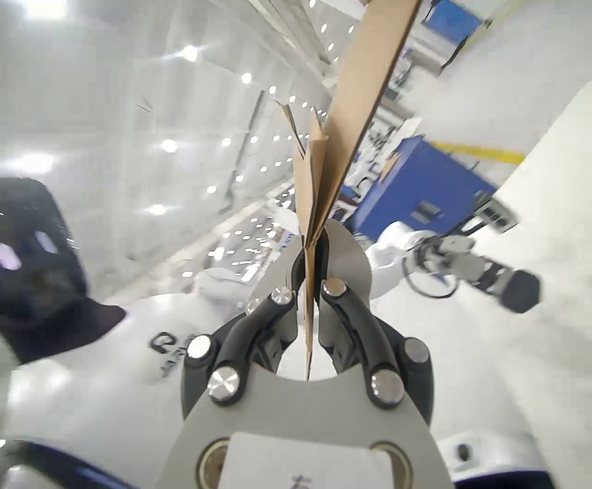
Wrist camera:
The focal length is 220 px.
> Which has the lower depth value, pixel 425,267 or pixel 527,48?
Pixel 425,267.
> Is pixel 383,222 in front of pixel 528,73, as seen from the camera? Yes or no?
yes
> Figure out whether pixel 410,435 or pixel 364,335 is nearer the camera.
Pixel 410,435 is nearer the lens.
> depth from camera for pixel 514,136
Depth: 5.8 feet.
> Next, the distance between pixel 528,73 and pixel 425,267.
That's roughly 9.9 feet.
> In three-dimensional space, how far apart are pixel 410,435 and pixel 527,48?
Approximately 12.7 feet.
